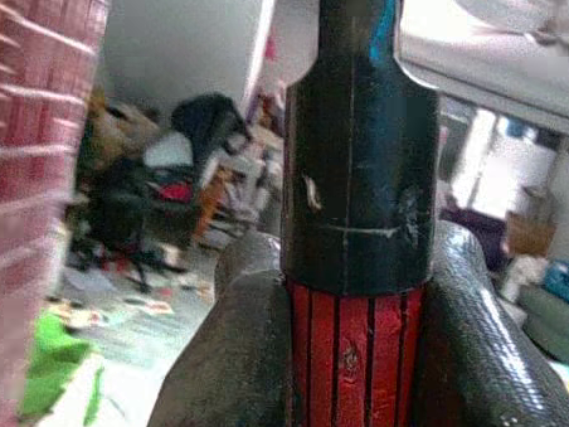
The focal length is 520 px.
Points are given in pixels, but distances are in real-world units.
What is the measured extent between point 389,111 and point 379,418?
0.142 ft

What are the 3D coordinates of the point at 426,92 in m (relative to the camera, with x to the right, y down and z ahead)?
(0.018, -0.015, 0.065)

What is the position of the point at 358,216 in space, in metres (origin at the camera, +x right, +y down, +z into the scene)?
(0.010, 0.000, 0.067)

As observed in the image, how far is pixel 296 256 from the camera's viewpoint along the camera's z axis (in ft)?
0.232

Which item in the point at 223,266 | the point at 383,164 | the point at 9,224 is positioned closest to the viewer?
the point at 383,164

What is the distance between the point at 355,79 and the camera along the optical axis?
6.3cm

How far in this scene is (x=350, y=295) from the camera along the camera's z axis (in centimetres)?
6.8

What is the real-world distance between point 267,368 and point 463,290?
27 millimetres

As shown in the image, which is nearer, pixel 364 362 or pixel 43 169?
pixel 364 362

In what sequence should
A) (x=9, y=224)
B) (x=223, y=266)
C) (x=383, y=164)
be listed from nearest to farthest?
1. (x=383, y=164)
2. (x=223, y=266)
3. (x=9, y=224)

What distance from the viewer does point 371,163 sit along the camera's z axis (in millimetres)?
65

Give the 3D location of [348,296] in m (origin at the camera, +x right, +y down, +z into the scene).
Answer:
(0.009, 0.011, 0.068)

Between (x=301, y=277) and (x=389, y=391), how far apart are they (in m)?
0.020

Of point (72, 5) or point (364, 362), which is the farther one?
point (72, 5)

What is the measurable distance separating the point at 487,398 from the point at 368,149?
0.107ft

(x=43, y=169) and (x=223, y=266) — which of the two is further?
(x=43, y=169)

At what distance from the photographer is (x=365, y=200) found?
0.066 metres

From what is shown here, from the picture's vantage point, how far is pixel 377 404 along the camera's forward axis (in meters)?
0.072

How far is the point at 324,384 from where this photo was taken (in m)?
0.073

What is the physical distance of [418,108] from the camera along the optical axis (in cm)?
6.5

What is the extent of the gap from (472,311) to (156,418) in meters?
0.040

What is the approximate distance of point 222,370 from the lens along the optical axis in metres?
0.060

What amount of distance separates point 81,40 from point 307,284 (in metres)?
0.461
